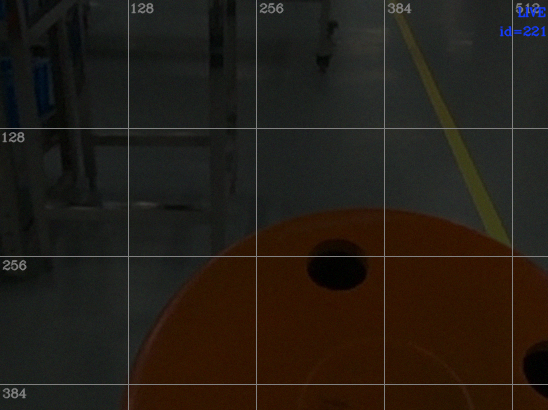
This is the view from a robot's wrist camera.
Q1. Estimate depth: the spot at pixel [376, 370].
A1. 6.5 centimetres

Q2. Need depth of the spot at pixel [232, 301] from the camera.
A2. 6.8 centimetres

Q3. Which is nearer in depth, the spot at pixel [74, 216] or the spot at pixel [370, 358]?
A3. the spot at pixel [370, 358]

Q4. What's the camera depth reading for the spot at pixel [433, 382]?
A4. 6.5 centimetres

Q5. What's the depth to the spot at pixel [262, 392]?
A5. 6.5 centimetres

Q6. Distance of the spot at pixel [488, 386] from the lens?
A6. 6.5 centimetres

